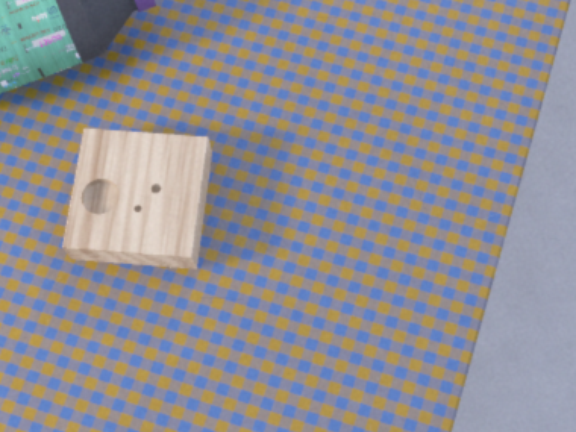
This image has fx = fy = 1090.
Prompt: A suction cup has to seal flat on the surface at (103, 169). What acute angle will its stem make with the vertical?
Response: Around 0°

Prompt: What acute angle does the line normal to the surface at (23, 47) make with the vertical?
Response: Around 49°

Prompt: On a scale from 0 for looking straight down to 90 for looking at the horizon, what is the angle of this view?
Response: Around 20°

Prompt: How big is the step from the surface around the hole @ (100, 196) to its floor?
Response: Around 7 millimetres

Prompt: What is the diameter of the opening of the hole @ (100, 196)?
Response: Around 25 millimetres

